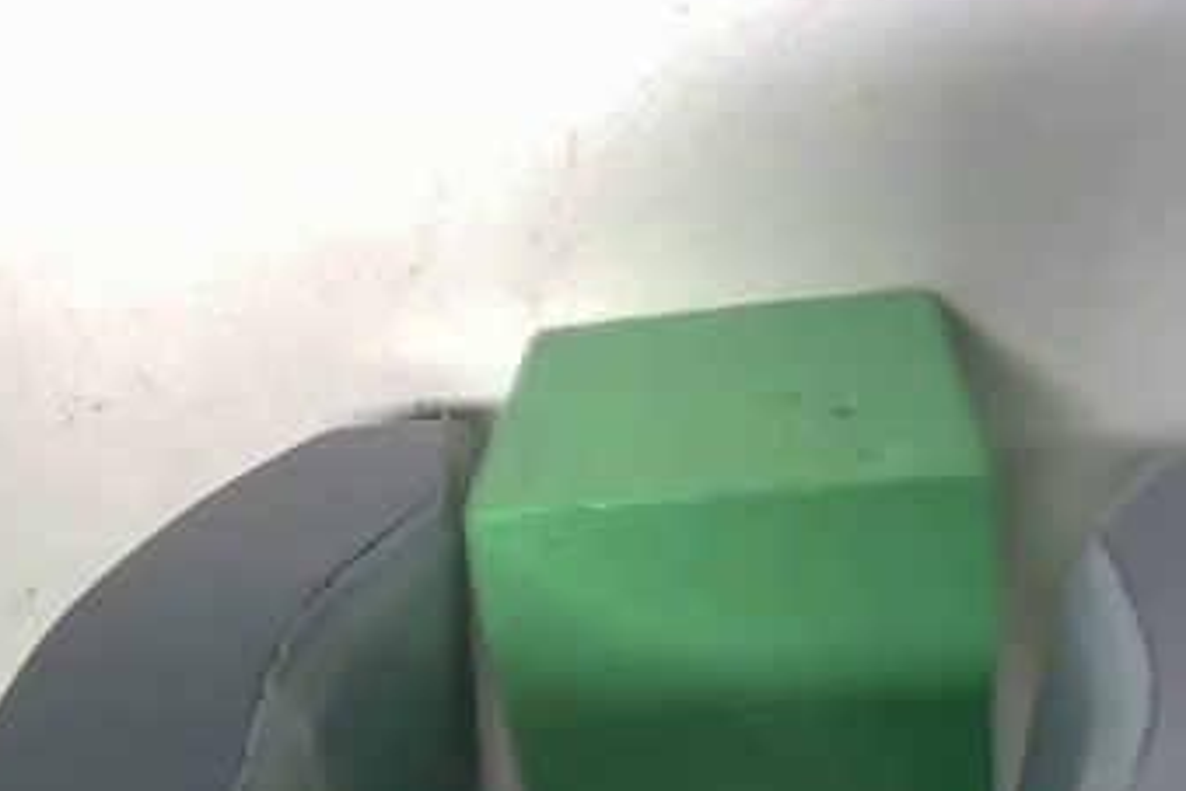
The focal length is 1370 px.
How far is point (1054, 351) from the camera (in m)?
0.131
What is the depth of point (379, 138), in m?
0.133
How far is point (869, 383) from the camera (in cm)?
11.3
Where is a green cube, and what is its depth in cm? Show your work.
Pixel: (743, 600)
Endpoints: (475, 602), (1003, 585)
Apparent size = sqrt((1003 - 475)^2 + (602 - 585)^2) = 528 px
True size ≈ 3.9 cm
Distance from the camera = focal length * true size / apparent size = 1370 * 3.9 / 528 = 10.1 cm
